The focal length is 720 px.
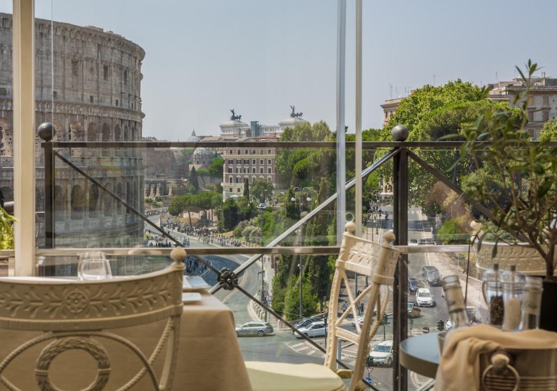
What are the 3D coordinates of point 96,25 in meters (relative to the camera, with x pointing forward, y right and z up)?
(3.23, -0.82, 0.76)

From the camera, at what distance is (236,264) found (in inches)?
136

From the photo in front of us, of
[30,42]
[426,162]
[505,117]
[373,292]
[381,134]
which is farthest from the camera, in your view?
[381,134]

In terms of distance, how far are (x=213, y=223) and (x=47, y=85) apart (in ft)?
3.21

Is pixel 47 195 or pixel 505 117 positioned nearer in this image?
pixel 505 117

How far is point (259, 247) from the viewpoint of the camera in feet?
11.4

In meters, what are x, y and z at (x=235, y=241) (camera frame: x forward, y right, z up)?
(3.46, -0.21, -0.22)

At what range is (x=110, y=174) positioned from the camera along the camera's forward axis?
10.8 ft

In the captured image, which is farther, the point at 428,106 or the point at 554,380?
the point at 428,106

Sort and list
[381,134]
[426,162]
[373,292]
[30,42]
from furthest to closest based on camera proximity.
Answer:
[381,134], [426,162], [30,42], [373,292]

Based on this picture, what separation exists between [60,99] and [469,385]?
2.47 meters

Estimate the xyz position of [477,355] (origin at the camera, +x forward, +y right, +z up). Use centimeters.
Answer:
(125, 35, -28)

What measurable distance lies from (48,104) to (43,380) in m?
1.93

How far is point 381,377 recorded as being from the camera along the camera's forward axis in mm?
3684

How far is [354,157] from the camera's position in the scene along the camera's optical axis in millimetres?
3539

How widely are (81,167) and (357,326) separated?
1.51m

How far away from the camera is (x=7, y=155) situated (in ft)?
10.4

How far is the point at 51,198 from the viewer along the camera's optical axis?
10.6 feet

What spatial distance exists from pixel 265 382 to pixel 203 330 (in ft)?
1.47

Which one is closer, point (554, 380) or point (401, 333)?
point (554, 380)

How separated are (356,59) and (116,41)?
1123mm

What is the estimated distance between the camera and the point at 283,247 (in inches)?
134

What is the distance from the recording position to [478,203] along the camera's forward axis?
389cm
